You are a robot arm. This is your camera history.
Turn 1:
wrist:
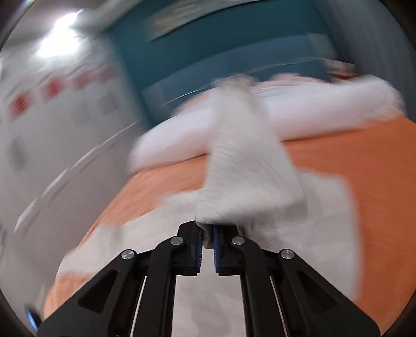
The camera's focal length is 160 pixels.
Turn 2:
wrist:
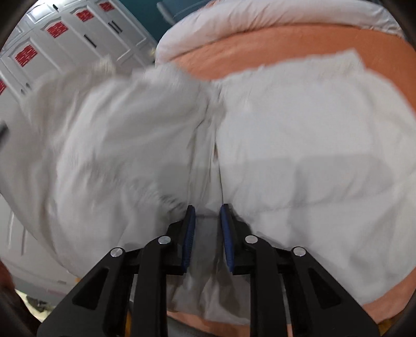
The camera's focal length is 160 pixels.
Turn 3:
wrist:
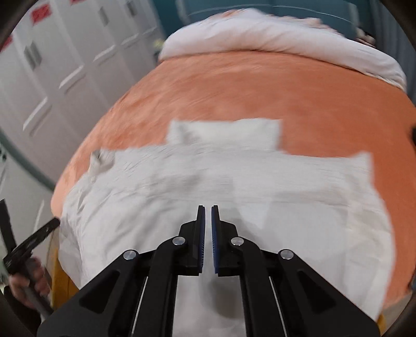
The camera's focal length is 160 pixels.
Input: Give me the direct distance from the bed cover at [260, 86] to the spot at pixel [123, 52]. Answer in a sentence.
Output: It's about 143.7 centimetres.
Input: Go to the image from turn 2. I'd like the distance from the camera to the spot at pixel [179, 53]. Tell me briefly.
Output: Looks like 79.3 centimetres.
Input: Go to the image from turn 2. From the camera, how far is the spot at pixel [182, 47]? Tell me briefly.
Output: 74.7 centimetres from the camera.
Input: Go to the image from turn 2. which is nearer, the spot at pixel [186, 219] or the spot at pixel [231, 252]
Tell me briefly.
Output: The spot at pixel [231, 252], it seems.
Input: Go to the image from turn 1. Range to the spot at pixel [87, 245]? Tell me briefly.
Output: Depth: 43.5 centimetres.
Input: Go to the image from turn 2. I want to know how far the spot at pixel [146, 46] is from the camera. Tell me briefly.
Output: Roughly 141.5 centimetres from the viewpoint.
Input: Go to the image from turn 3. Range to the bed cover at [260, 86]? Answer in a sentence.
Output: I'd estimate 42.8 centimetres.
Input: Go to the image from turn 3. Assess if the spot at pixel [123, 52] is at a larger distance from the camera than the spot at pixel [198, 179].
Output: yes
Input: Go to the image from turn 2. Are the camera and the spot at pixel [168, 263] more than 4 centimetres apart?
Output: yes
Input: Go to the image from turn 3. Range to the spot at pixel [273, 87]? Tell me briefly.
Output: Somewhere near 40.8 centimetres.
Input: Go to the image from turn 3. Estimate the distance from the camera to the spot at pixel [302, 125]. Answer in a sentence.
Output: It's about 30.1 centimetres away.
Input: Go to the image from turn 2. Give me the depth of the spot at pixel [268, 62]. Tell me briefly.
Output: Somewhere near 32.3 centimetres.
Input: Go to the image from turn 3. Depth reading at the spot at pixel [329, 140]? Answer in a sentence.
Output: It's roughly 26.2 centimetres from the lens.
